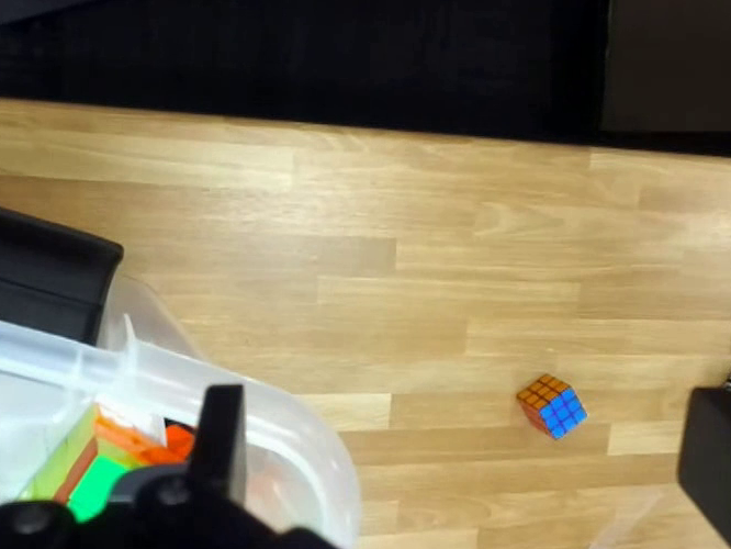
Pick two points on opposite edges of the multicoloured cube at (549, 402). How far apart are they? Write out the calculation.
Real size ≈ 4.3 cm
Opposite edges: (534, 381), (570, 430)
Size in pixels = √((570 − 534)² + (430 − 381)²) = 61 px
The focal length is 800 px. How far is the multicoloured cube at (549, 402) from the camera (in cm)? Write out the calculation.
Distance = focal length × real size / size in pixels = 800 × 4.3 / 61 = 56.4 cm
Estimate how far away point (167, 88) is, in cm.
121.4
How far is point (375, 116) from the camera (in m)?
1.308
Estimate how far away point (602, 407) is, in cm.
61.6
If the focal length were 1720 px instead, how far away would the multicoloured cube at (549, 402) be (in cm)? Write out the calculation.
Distance = focal length × real size / size in pixels = 1720 × 4.3 / 61 = 121.2 cm
